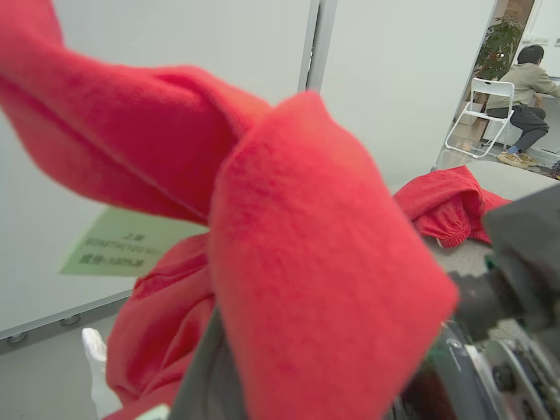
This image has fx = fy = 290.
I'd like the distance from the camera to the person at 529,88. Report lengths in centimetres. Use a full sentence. The person at 529,88 has a depth from the camera of 269.6 cm.
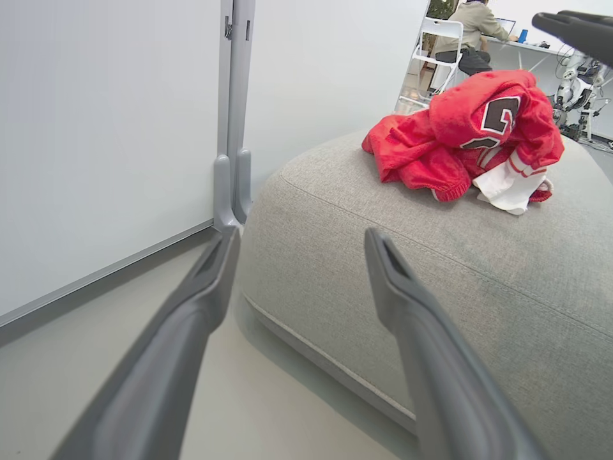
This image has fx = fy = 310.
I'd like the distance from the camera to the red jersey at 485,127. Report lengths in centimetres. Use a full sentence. The red jersey at 485,127 has a depth from the camera of 33.7 cm.
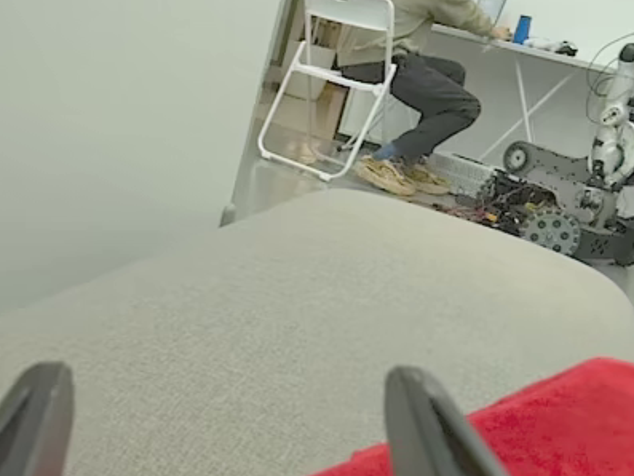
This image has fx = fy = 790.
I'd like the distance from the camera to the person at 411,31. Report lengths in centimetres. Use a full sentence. The person at 411,31 has a depth from the camera of 354.6 cm.
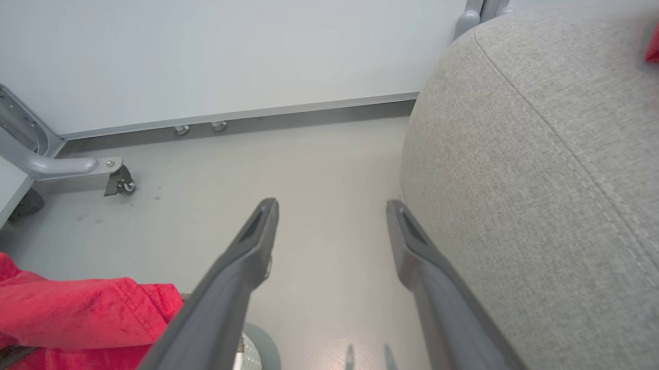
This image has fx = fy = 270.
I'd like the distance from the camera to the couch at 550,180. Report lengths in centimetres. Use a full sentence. The couch at 550,180 has a depth from the camera of 15.7 cm.
